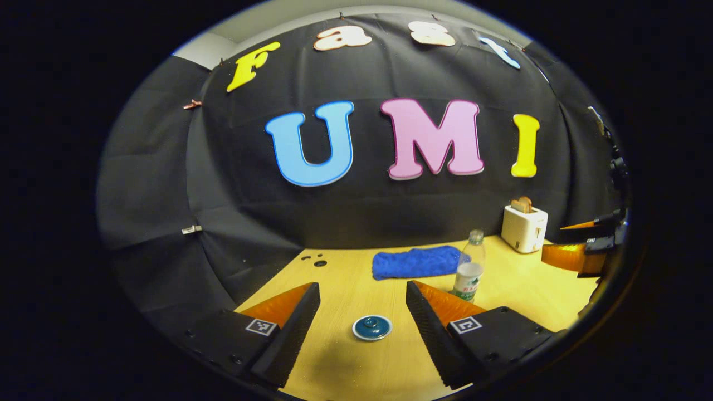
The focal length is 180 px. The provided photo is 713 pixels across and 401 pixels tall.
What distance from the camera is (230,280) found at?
62.1cm

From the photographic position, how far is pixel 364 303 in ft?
1.371

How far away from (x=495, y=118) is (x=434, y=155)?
0.316m

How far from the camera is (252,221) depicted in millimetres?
725

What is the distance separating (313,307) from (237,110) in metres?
0.855

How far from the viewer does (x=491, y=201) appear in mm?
553

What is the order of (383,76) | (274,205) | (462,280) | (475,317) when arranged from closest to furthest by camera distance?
(475,317)
(462,280)
(383,76)
(274,205)

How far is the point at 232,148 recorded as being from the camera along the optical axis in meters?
0.601

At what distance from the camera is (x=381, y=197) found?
2.018ft

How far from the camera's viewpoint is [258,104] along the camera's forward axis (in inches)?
20.69

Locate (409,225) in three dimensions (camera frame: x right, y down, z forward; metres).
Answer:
(0.194, 0.086, 0.647)

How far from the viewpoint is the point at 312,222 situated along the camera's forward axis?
2.287 ft

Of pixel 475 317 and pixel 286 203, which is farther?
pixel 286 203

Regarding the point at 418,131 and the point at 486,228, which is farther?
the point at 486,228

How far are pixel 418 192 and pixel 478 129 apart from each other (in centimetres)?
34.7

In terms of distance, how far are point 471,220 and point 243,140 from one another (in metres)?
0.996

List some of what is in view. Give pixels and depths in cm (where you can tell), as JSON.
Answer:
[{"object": "clear water bottle", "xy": [469, 273]}, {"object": "wooden table", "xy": [346, 362]}, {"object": "folded blue towel", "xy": [416, 262], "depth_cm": 54.6}]

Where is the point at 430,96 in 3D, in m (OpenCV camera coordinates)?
(0.241, -0.408, 0.453)
